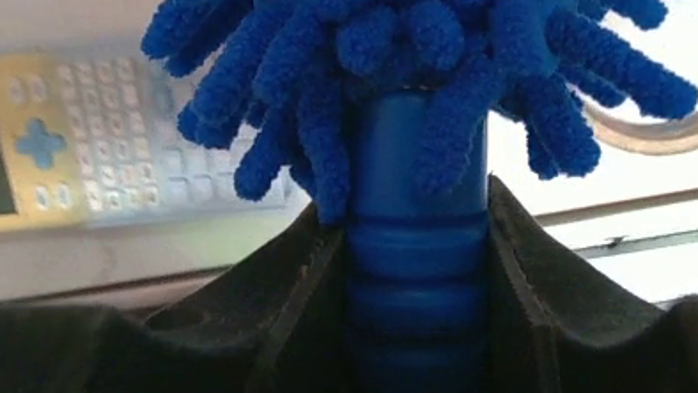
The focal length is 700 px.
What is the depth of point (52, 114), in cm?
28.7
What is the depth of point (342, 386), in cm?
11.1
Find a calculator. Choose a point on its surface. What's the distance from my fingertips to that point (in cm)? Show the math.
Where the fingertips would meet: at (415, 187), depth ≈ 14.9 cm
Calculator: at (36, 138), depth ≈ 28.9 cm
Forward = object depth - fingertip depth = 28.9 - 14.9 = 14.0 cm
Right of the fingertips ≈ -16.0 cm
Down from the fingertips ≈ -0.3 cm
Straight-line distance = sqrt(forward^2 + right^2 + down^2) = sqrt(14.0^2 + (-16.0)^2 + (-0.3)^2) = 21.3 cm
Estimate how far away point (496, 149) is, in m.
0.28
